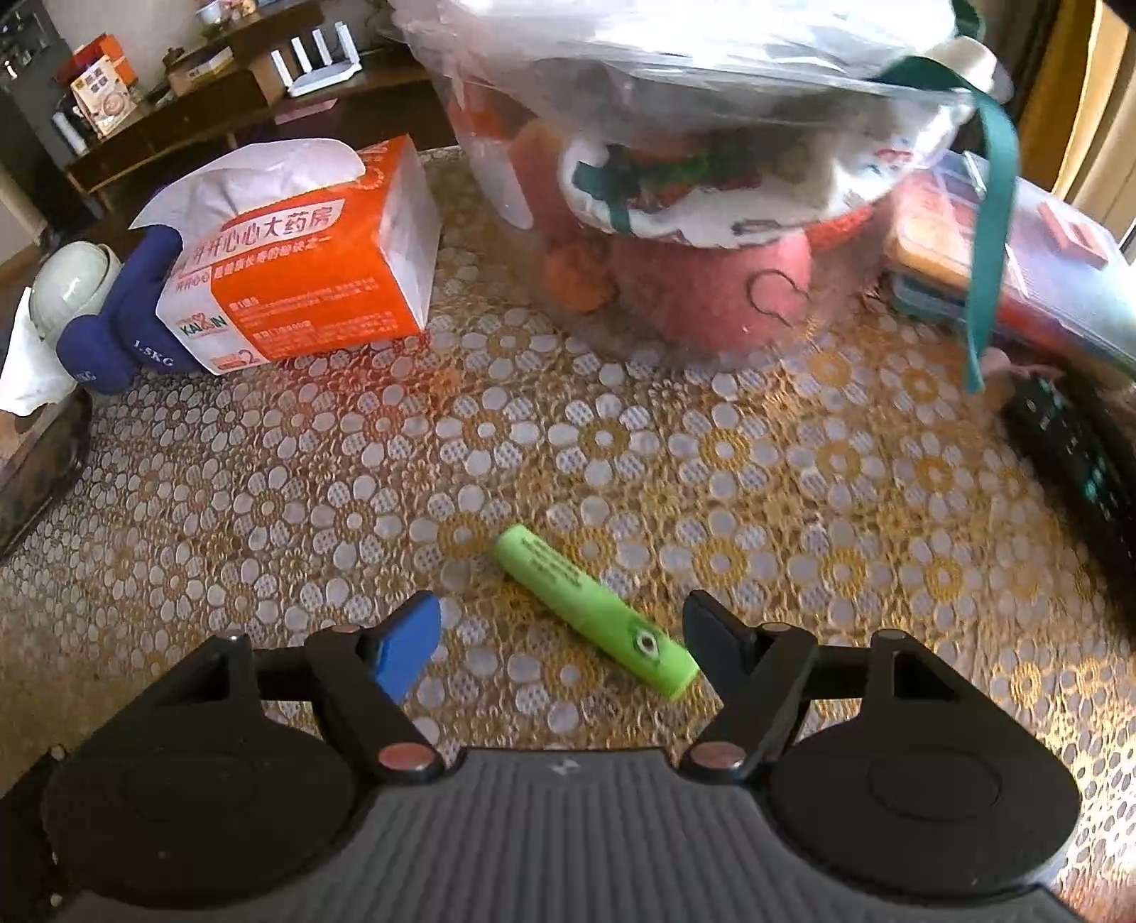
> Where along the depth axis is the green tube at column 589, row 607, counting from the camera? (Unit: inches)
About 6.7 in.
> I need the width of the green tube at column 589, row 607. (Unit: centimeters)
About 1.7 cm.
